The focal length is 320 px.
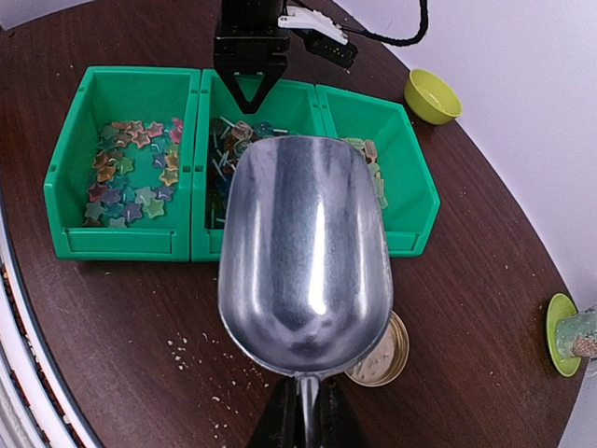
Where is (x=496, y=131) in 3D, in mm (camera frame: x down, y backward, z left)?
(-174, -513, -371)

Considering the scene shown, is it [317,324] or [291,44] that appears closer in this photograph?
[317,324]

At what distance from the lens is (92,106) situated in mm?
254

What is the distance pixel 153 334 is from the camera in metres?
0.240

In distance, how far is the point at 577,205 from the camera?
0.429 metres

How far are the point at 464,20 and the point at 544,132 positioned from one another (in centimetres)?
25.4

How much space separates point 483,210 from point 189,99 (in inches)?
17.98

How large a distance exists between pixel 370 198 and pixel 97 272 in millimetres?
250

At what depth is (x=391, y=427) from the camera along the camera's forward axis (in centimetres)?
26.8

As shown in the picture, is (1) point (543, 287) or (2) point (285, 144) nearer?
(2) point (285, 144)

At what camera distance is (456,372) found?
320 millimetres

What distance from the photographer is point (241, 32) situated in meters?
0.237

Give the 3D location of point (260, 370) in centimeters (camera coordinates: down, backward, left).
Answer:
(13.1, -25.8, 3.8)

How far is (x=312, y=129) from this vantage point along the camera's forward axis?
0.300 meters

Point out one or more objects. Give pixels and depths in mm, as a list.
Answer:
- candies (131, 173): 290 mm
- green bins (121, 245): 226 mm
- shiny metal scoop (306, 252): 122 mm

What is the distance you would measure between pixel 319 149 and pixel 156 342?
214 mm

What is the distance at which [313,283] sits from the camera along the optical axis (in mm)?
116

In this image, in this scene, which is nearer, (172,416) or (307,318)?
(307,318)
